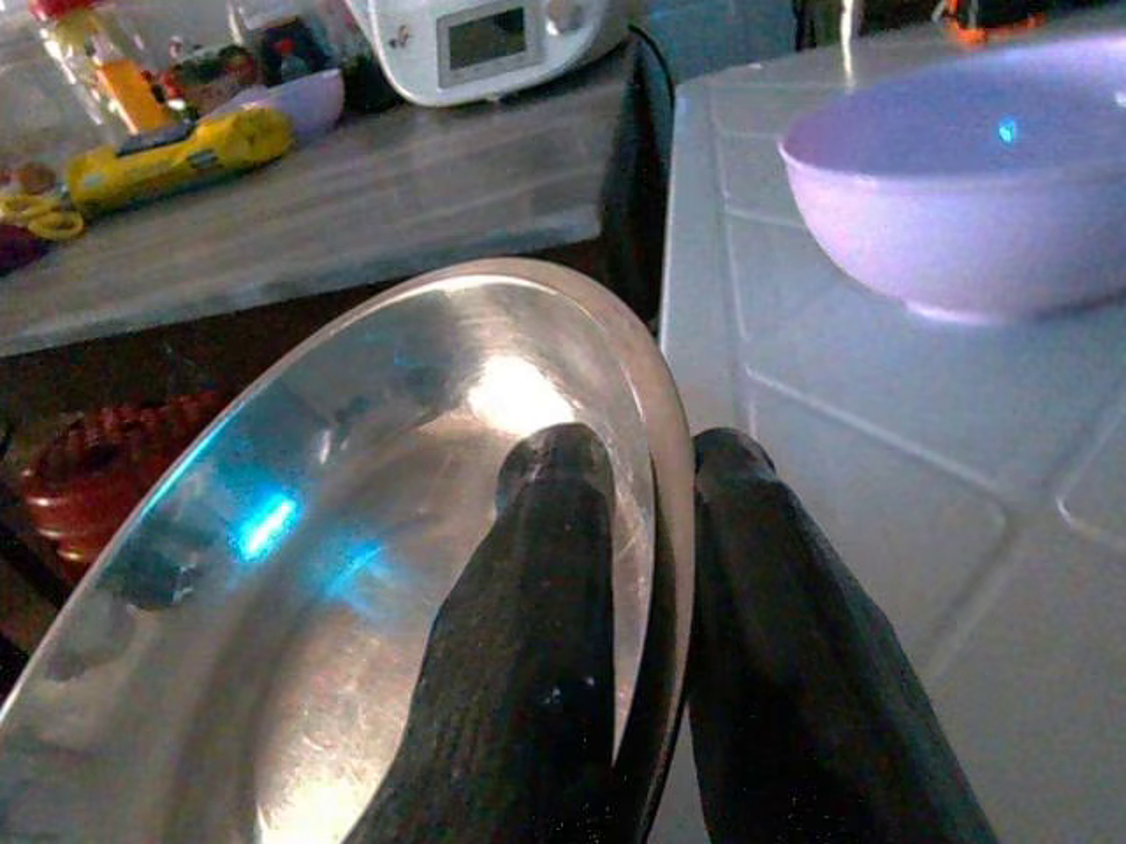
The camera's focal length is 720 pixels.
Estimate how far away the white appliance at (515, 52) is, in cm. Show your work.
True span ≈ 24.7 cm
Edges: (377, 52), (602, 52)
Span in the image = 602 - 377 = 225 px
Depth = focal length * true span / span in the image = 720 * 24.7 / 225 = 79.0 cm
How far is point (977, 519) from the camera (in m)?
0.174
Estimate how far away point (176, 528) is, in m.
0.180
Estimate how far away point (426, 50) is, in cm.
76.5
